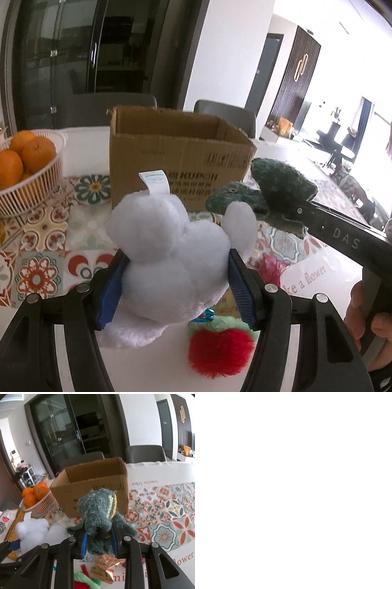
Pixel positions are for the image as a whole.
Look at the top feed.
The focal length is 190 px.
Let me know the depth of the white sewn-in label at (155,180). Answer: The depth is 11.2 cm.
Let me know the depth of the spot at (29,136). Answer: The depth is 23.9 cm.
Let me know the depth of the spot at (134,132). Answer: The depth is 34.9 cm.
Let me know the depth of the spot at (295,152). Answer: The depth is 91.8 cm.
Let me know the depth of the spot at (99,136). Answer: The depth is 50.9 cm.
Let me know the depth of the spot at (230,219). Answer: The depth is 13.2 cm.
